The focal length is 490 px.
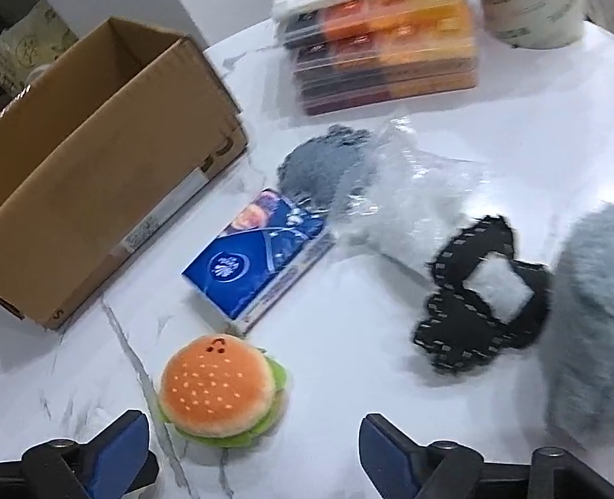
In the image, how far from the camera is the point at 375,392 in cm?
21.6

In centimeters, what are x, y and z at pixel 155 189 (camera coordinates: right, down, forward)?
(-9.6, -4.0, 30.3)

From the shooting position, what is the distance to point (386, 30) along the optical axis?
0.302 metres

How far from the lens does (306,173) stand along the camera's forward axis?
0.287 m

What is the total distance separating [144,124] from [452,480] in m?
0.263

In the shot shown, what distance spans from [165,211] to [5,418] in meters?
0.189

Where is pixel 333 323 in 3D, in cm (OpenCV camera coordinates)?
(1.3, 3.7, 24.5)

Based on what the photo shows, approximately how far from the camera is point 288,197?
0.299 m

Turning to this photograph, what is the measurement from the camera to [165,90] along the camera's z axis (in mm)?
278

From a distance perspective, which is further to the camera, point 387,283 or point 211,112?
point 211,112

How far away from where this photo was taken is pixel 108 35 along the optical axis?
0.374 metres

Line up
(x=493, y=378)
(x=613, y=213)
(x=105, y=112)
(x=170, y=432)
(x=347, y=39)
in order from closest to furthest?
(x=613, y=213) < (x=493, y=378) < (x=170, y=432) < (x=105, y=112) < (x=347, y=39)

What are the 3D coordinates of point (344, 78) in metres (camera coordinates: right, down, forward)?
(0.027, -0.116, 0.320)

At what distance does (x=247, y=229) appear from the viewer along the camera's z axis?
0.270 m

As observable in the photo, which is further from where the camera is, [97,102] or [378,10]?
[97,102]

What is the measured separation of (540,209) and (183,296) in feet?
0.693

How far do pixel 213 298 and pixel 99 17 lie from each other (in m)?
0.879

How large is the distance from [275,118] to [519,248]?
0.682 feet

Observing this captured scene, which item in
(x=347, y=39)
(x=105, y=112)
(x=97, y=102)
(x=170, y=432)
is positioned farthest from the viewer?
(x=97, y=102)

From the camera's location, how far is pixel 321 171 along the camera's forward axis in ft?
0.926

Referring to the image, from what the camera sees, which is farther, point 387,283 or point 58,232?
point 58,232

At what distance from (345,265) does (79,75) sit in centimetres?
29.0

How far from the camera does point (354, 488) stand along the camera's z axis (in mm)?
193
